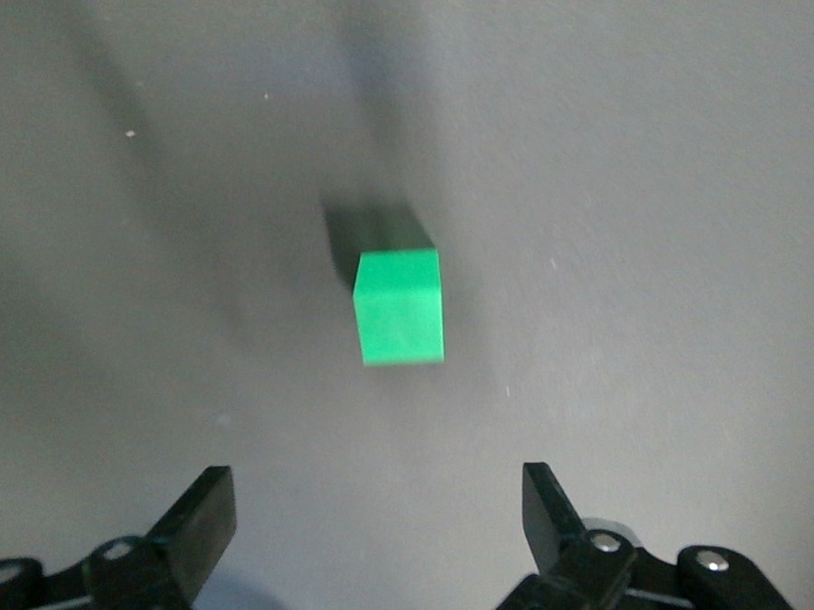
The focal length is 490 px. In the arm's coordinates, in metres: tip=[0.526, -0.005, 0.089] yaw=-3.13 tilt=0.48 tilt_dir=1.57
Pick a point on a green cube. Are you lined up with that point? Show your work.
Green cube: at (397, 289)
Spot straight below the gripper: (390, 330)
Error right in the picture ≈ 0.005 m
Error up in the picture ≈ 0.043 m
Picture right, in the arm's axes = (cos(yaw), sin(yaw)) = (cos(-3.13), sin(-3.13)) = (-1.000, -0.012)
Picture up, in the arm's axes = (-sin(yaw), cos(yaw)) = (0.012, -1.000)
Move = error right × picture right + error up × picture up = 0.005 × (-1.000, -0.012) + 0.043 × (0.012, -1.000) = (-0.004, -0.043) m
Goal = tip + move = (0.526, -0.005) + (-0.004, -0.043) = (0.522, -0.048) m
Distance to move = √((-0.004)² + (-0.043)²) = 0.043 m
Lined up (within 0.02 m)? 0.043 ≥ 0.02, so no
